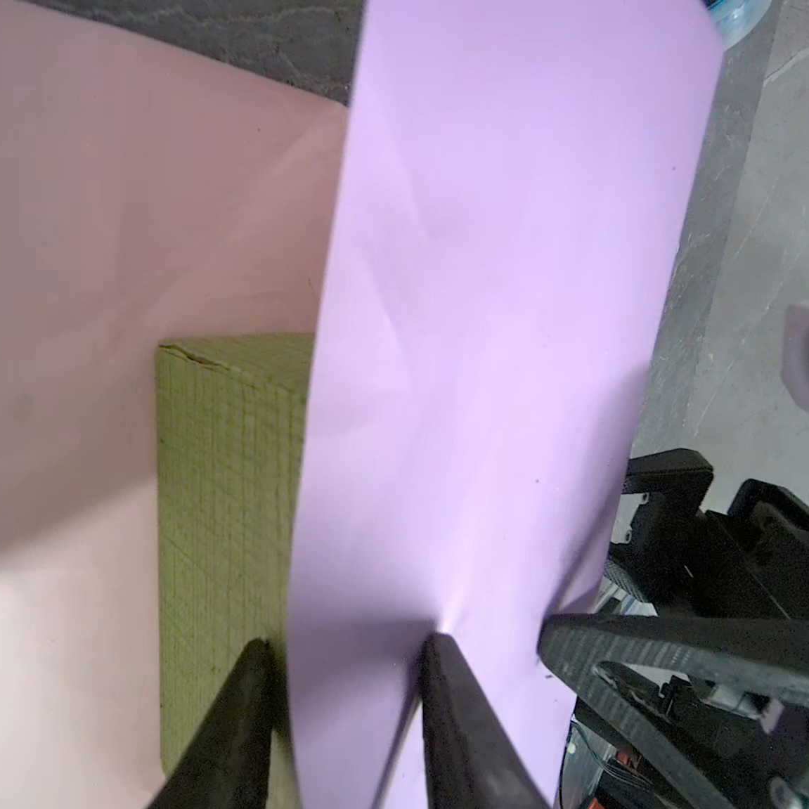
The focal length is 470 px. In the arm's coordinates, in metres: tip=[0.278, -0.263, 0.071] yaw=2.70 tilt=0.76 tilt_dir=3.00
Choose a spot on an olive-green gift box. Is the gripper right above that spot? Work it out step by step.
Olive-green gift box: at (223, 512)
Where the gripper would land: (345, 673)
Error right in the picture ~ -0.010 m
Error up in the picture ~ 0.026 m
Picture right, in the arm's axes = (cos(yaw), sin(yaw)) = (cos(2.70), sin(2.70)) = (-0.904, 0.427)
Picture up, in the arm's axes = (-sin(yaw), cos(yaw)) = (-0.427, -0.904)
Move = error right * picture right + error up * picture up = -0.010 * (-0.904, 0.427) + 0.026 * (-0.427, -0.904) = (-0.002, -0.028) m
Goal = tip + move = (0.278, -0.263) + (-0.002, -0.028) = (0.276, -0.291) m
Distance to move = sqrt((-0.002)**2 + (-0.028)**2) = 0.028 m
Lined up (within 0.02 m)? 0.028 >= 0.02, so no
